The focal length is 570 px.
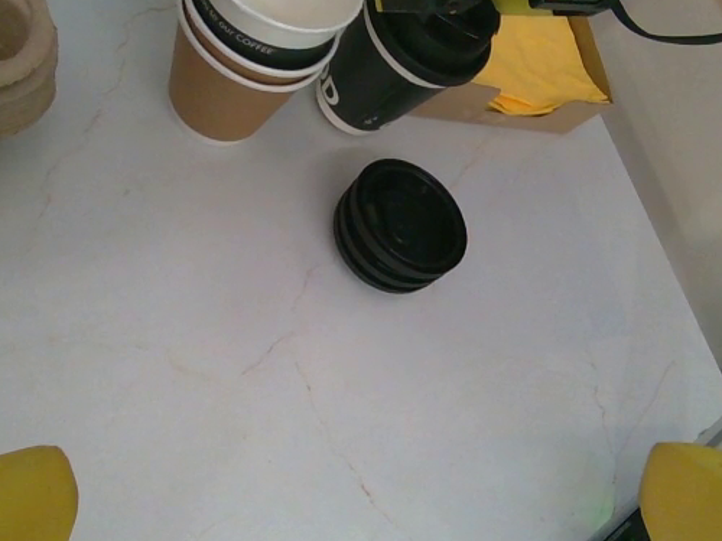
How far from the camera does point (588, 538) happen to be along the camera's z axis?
1.444 ft

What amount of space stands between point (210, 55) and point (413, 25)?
0.389ft

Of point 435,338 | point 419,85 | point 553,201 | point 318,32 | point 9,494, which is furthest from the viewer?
point 553,201

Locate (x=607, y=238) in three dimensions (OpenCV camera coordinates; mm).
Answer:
(241, -31, 561)

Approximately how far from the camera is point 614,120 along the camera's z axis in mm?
673

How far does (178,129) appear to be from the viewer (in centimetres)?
36.7

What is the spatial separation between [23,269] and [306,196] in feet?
0.60

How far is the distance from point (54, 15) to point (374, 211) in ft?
0.78

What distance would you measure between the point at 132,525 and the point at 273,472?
0.08 metres

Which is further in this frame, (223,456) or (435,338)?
(435,338)

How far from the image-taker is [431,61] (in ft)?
1.10

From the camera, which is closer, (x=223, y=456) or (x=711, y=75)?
(x=223, y=456)

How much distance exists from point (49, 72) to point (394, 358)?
0.881ft

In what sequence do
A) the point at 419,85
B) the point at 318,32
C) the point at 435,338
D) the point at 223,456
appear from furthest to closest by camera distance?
the point at 435,338 → the point at 419,85 → the point at 223,456 → the point at 318,32

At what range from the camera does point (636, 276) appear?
0.57m

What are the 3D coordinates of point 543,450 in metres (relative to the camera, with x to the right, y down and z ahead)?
(0.141, 0.140, 0.443)

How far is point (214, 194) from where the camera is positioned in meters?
0.37

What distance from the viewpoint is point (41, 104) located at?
0.27 m

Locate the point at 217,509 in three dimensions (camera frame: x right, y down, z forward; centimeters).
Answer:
(-8.0, 13.3, 31.4)

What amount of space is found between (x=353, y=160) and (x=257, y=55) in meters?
0.16

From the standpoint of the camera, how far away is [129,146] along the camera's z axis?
0.35 m

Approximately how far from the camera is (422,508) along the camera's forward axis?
0.38 m
